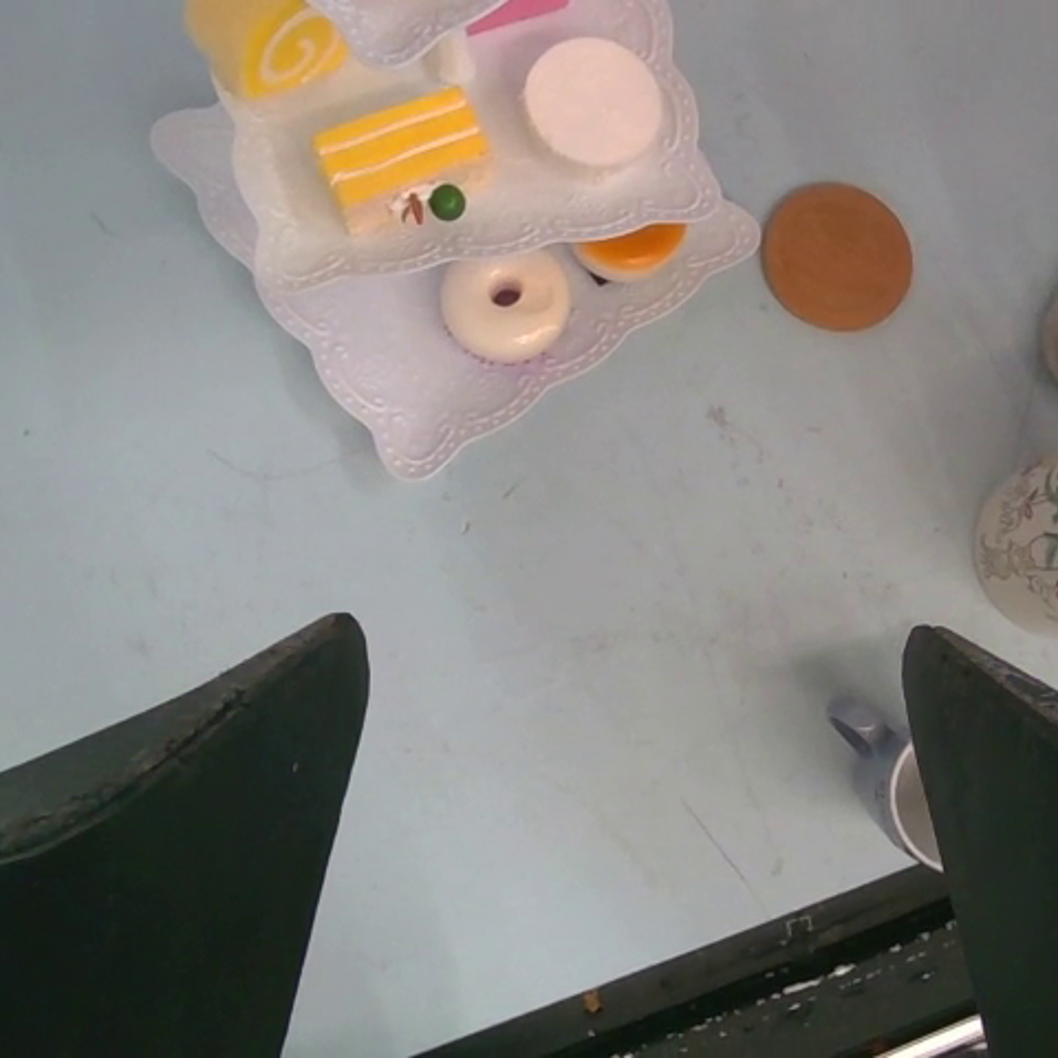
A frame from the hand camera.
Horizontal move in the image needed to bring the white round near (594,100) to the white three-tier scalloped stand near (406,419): left.
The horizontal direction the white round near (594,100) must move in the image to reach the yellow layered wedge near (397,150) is left.
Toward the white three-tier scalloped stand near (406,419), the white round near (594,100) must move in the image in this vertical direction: down.
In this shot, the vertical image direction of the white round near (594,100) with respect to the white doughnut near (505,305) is up.
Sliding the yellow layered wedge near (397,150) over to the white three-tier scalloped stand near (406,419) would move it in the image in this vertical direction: down.
